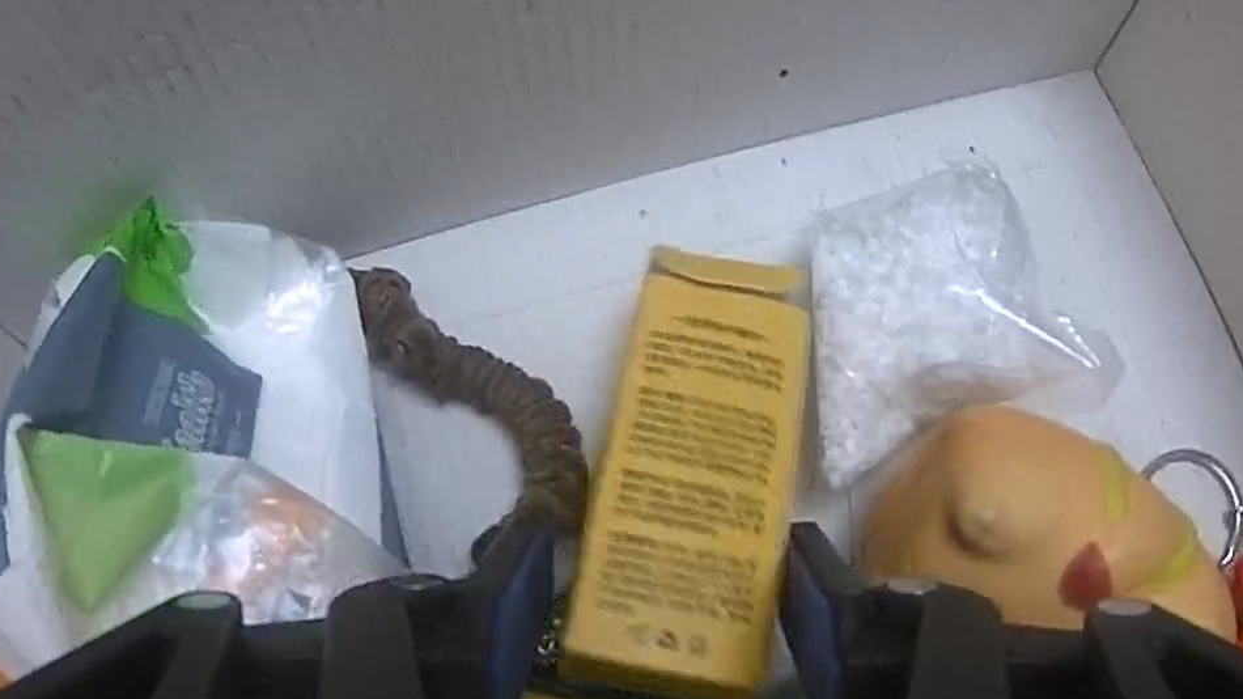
Hey, how wide's the yellow carton?
a) 0.031 metres
b) 0.054 metres
Answer: a)
i need the depth for the white cardboard box
a) 0.289 metres
b) 0.150 metres
Answer: b)
Depth reading at the yellow carton?
a) 0.101 metres
b) 0.069 metres
c) 0.150 metres
Answer: c)
Find the distance between the crumpled plastic bag and the camera.
a) 0.224 metres
b) 0.371 metres
c) 0.135 metres
Answer: c)
